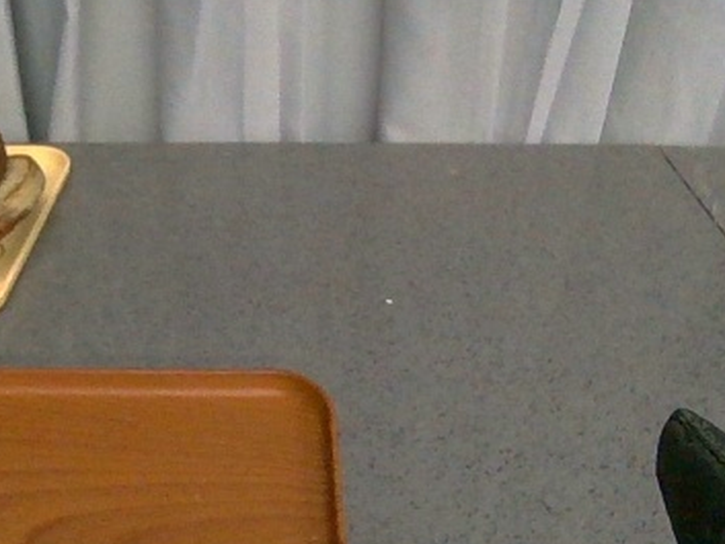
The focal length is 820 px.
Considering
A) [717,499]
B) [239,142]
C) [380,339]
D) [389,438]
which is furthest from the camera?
[239,142]

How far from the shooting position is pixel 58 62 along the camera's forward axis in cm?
63.8

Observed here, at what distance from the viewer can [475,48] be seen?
24.74 inches

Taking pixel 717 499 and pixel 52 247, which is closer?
pixel 717 499

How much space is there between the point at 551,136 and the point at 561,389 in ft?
0.947

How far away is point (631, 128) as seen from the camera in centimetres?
69.8

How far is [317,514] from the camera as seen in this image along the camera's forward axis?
1.254ft

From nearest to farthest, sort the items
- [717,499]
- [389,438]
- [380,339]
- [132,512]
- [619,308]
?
[717,499]
[132,512]
[389,438]
[380,339]
[619,308]

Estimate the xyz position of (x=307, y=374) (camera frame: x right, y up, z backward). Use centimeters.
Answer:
(-3.2, -5.7, -46.0)

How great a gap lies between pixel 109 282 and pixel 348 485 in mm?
221

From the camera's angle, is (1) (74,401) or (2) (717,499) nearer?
(2) (717,499)

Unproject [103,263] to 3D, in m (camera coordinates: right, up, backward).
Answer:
(-0.175, 0.005, -0.537)

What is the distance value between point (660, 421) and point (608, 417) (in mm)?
27

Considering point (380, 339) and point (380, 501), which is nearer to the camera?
point (380, 501)

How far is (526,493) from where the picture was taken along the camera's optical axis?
40.6 cm

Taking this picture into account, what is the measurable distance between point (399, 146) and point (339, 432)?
33.1cm

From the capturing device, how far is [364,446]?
1.381ft

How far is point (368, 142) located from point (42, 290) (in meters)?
0.316

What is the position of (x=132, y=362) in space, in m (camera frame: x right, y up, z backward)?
(-0.132, -0.052, -0.459)

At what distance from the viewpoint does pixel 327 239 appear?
0.576m

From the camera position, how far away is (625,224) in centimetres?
61.2

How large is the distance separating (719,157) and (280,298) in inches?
16.23

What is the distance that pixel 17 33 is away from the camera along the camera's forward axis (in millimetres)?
627
